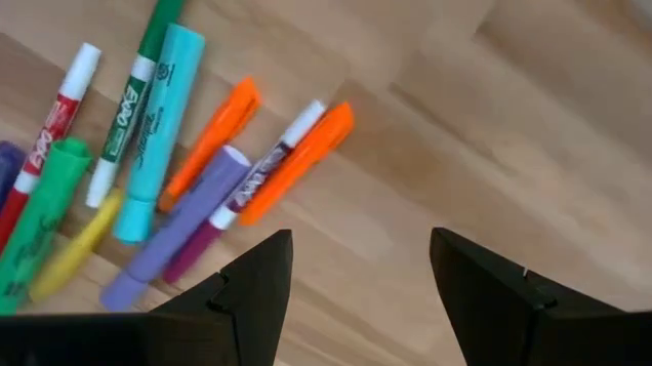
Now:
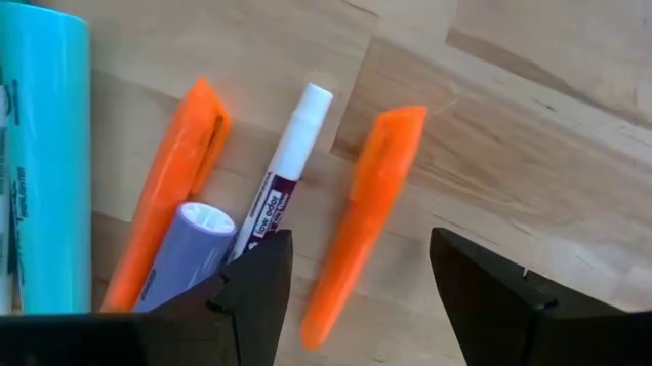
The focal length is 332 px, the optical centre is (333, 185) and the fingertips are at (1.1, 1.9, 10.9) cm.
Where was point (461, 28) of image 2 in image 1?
[398, 84]
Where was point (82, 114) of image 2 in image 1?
[191, 85]
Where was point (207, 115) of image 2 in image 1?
[247, 97]
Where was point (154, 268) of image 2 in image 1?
[200, 176]
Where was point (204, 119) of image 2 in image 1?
[245, 99]
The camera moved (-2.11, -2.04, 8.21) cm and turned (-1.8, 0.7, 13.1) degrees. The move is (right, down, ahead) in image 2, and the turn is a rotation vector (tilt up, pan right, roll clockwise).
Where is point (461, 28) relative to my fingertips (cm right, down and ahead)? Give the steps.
In image 1: (398, 84)
Lens distortion: small
Without the rotation = (398, 84) rotated by (1.8, -0.7, -13.1) degrees = (369, 61)
Parallax in x = 369 - 461 = -92 px
Pixels from centre = 369 - 333 = 36 px
Depth = (focal length * move right - pixels from centre * move ahead) / parallax = (332 * (-2.11) - 36 * 8.21) / (-92) = (-700.52 - 295.56) / (-92) = -996.08 / (-92) = 10.8 cm
Right of the camera = (x - centre x) * depth / focal length = (461 - 333) * 10.8 / 332 = 4.2 cm
Down from the camera = (y - centre y) * depth / focal length = (28 - 185) * 10.8 / 332 = -5.1 cm
From the fingertips = (right, down, depth) - fingertips = (4.2, -5.1, 10.8) - (1.1, 1.9, 10.9) = (3.1, -7.0, -0.1) cm
Between the fingers? no
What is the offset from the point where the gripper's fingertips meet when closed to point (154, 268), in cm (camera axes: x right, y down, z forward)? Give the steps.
In image 1: (200, 176)
Lens distortion: small
Without the rotation = (200, 176) rotated by (1.8, -0.7, -13.1) degrees = (196, 197)
Parallax in y = 197 - 268 = -71 px
Pixels from centre = 197 - 185 = 12 px
Depth = (focal length * move down - pixels from centre * move ahead) / parallax = (332 * (-2.04) - 12 * 8.21) / (-71) = (-677.28 - 98.52) / (-71) = -775.8 / (-71) = 10.9 cm
Right of the camera = (x - centre x) * depth / focal length = (154 - 333) * 10.9 / 332 = -5.9 cm
Down from the camera = (y - centre y) * depth / focal length = (268 - 185) * 10.9 / 332 = 2.7 cm
From the fingertips = (right, down, depth) - fingertips = (-5.9, 2.7, 10.9) - (1.1, 1.9, 10.9) = (-7.0, 0.8, 0.0) cm
Between the fingers? no
